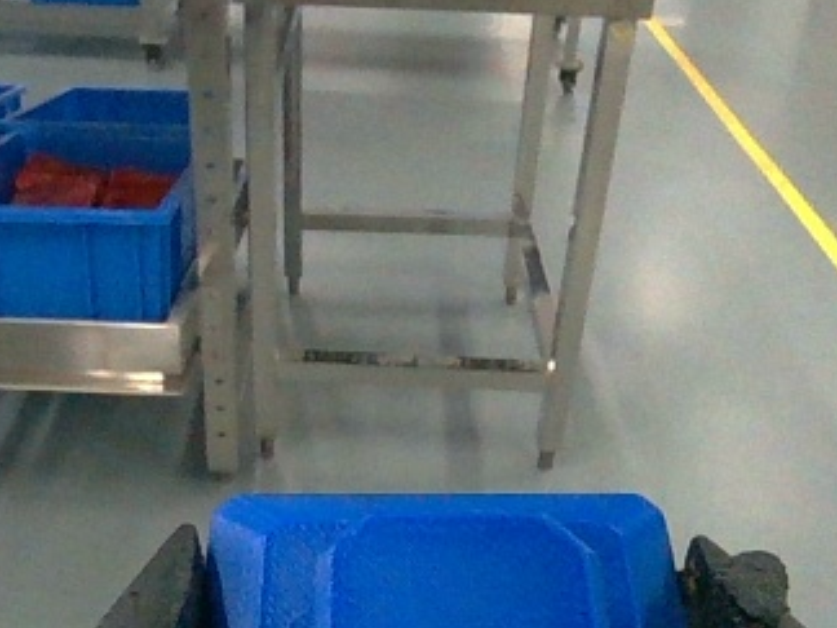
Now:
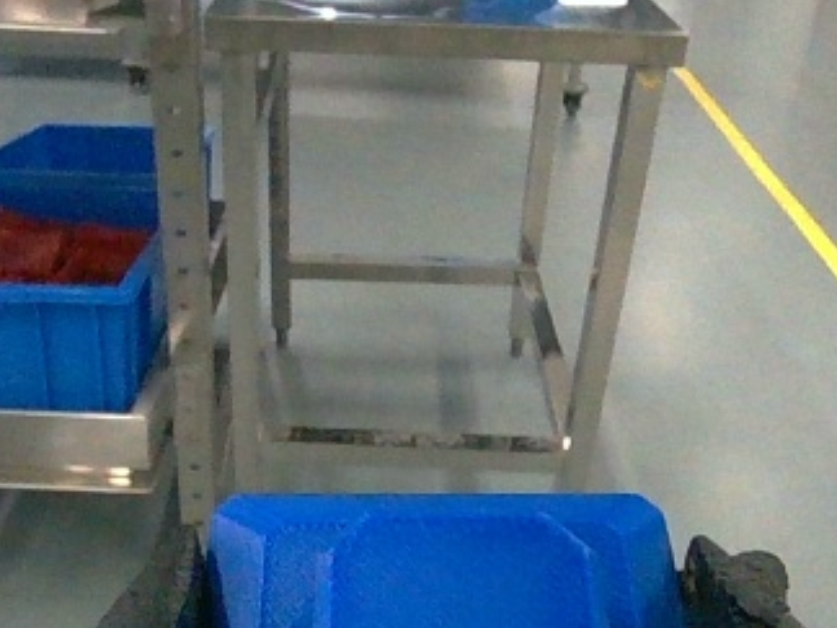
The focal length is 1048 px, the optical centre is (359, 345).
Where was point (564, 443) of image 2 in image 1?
[549, 365]
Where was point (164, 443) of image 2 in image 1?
[193, 353]
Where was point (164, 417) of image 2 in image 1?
[193, 331]
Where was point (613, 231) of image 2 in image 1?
[591, 168]
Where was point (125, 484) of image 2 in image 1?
[158, 389]
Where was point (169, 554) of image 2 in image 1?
on the gripper
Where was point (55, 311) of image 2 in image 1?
[100, 232]
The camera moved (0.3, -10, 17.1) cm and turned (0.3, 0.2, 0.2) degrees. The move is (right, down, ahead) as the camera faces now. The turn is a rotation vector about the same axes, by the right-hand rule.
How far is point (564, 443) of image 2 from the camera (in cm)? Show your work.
Match in image 1: (549, 365)
Lens distortion: small
Without the rotation = (549, 365) rotated by (-0.3, -0.2, -0.2) degrees = (545, 370)
Parallax in y = 370 - 443 = -73 px
Pixels from centre = 370 - 345 = 25 px
Depth = (focal length · move down - pixels from centre · move ahead) / parallax = (1048 · (-10) - 25 · 17.1) / (-73) = (-10480 - 427.5) / (-73) = -10907.5 / (-73) = 149.4 cm
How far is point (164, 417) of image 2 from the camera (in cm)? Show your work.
Match in image 1: (193, 331)
Lens distortion: small
Without the rotation = (193, 331) rotated by (-0.3, -0.2, -0.2) degrees = (189, 337)
Parallax in y = 337 - 417 = -80 px
Pixels from centre = 337 - 345 = -8 px
Depth = (focal length · move down - pixels from centre · move ahead) / parallax = (1048 · (-10) - (-8) · 17.1) / (-80) = (-10480 - (-136.8)) / (-80) = -10343.2 / (-80) = 129.3 cm
